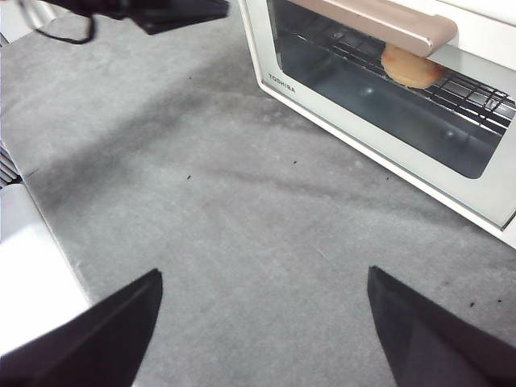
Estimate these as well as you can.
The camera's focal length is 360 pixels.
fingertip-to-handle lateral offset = right: 85 millimetres
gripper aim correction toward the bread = right: 116 millimetres, then up: 57 millimetres
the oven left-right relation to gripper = right
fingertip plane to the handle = 118 millimetres
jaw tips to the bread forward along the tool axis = 194 millimetres
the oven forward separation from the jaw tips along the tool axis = 203 millimetres
